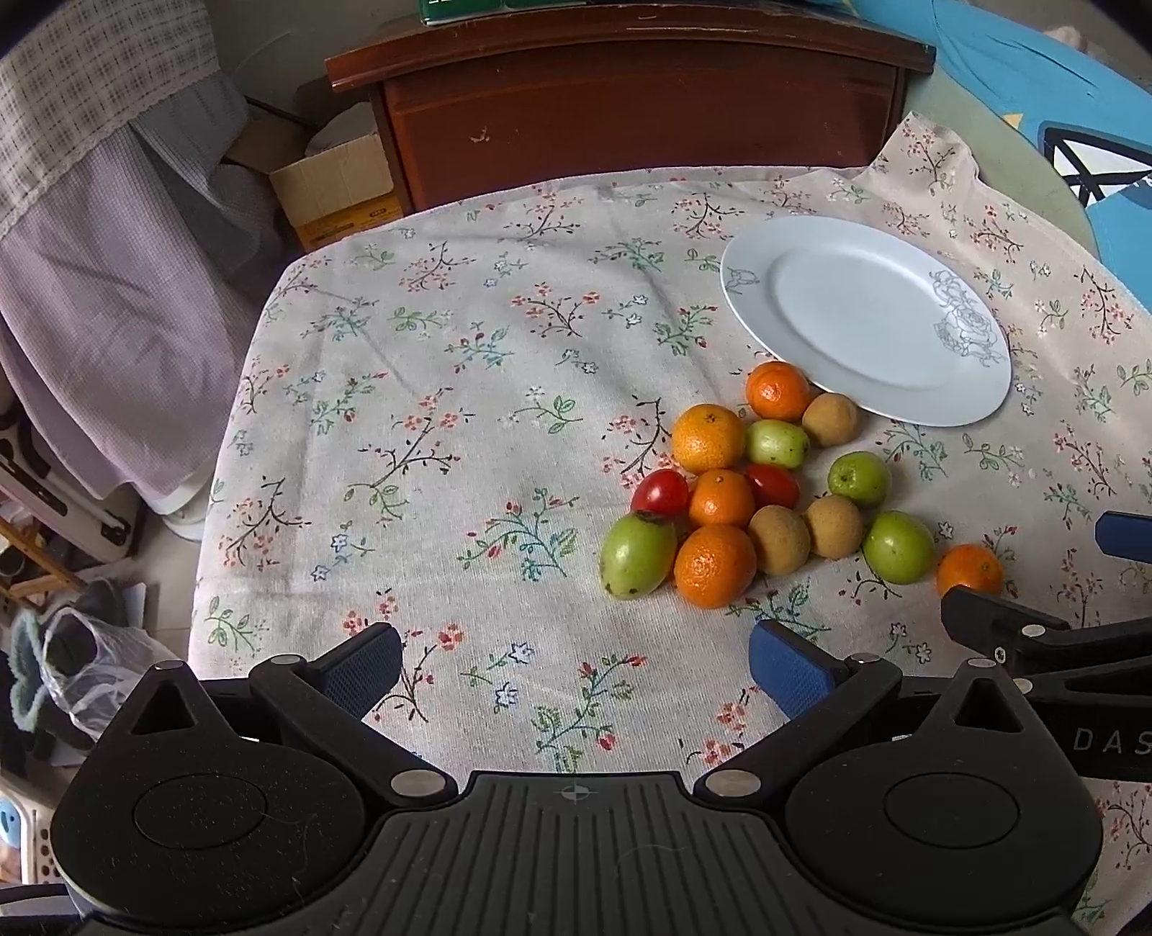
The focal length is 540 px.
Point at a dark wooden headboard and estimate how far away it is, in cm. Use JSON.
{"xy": [533, 96], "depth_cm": 31.0}
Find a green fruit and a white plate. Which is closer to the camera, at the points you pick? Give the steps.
Green fruit: at (638, 554), depth: about 19.6 cm
White plate: at (882, 326), depth: about 28.6 cm
Comparison: 19.6 < 28.6
Closer to the camera: green fruit
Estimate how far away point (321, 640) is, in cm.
20.8
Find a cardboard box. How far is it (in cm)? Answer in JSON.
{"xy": [338, 193], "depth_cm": 44.0}
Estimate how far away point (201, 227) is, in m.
0.374
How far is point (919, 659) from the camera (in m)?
0.182
